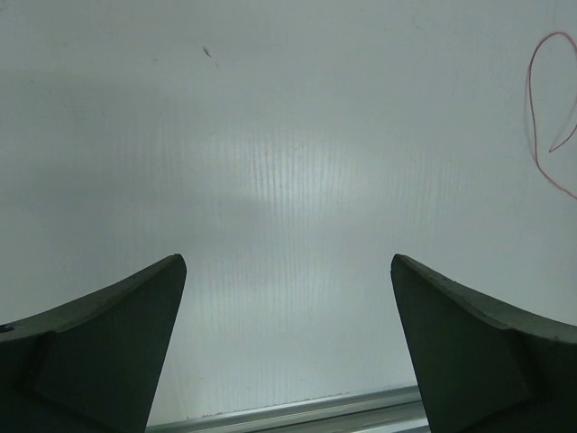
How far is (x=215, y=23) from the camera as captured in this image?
0.229 m

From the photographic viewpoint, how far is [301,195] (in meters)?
0.266

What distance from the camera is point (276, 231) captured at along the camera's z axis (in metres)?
0.265

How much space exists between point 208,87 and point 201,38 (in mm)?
30

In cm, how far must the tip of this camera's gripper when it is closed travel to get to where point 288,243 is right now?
11.9

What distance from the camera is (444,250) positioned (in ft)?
1.021

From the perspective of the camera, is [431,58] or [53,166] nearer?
[53,166]

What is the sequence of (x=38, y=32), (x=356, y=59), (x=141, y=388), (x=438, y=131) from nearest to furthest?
(x=141, y=388) → (x=38, y=32) → (x=356, y=59) → (x=438, y=131)

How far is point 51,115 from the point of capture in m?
0.212

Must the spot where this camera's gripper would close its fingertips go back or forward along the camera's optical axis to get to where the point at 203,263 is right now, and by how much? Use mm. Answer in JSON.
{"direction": "forward", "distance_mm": 104}

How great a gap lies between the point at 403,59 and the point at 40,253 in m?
0.290

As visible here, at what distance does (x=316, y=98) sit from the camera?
257 millimetres

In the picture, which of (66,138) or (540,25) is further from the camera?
(540,25)

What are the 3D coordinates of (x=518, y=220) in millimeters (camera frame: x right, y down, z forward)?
(215, -2, 331)

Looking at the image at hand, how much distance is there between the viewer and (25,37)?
203mm

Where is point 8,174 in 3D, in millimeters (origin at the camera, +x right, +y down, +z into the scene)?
(-170, -29, 211)

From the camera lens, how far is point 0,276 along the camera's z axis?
0.719ft

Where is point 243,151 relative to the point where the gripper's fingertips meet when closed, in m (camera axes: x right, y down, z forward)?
(-0.031, -0.067, 0.099)

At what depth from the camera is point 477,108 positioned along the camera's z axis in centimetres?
29.7

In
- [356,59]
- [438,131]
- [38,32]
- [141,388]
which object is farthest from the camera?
[438,131]

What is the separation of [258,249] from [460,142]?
0.630 ft

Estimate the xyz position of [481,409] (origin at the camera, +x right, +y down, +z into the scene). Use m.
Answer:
(0.044, 0.043, 0.080)

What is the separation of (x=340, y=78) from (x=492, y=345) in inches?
8.91

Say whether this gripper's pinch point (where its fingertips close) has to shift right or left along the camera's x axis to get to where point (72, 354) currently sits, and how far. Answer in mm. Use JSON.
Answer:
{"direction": "left", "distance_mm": 44}

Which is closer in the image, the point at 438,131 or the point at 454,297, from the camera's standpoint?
the point at 454,297

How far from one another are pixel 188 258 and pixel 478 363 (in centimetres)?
20.4

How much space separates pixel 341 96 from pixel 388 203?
92 millimetres
